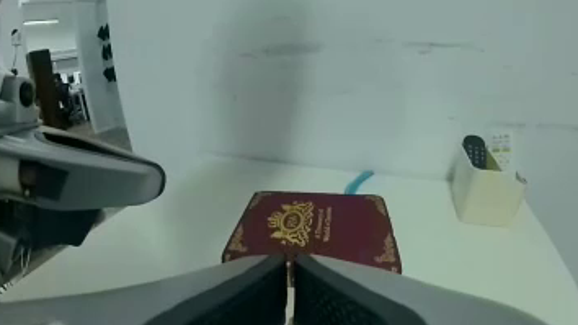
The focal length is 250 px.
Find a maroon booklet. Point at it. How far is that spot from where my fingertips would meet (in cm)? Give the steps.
Where the fingertips would meet: pixel (275, 255), depth ≈ 10.7 cm
Maroon booklet: pixel (315, 226), depth ≈ 33.1 cm
Forward = object depth - fingertip depth = 33.1 - 10.7 = 22.4 cm
Right of the fingertips ≈ 4.2 cm
Down from the fingertips ≈ 6.8 cm
Distance = √(forward² + right² + down²) = √(22.4² + 4.2² + 6.8²) = 23.8 cm
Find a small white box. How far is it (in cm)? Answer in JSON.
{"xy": [489, 188], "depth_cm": 32.2}
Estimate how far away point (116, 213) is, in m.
0.431
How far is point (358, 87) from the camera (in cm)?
50.0
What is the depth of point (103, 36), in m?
3.513
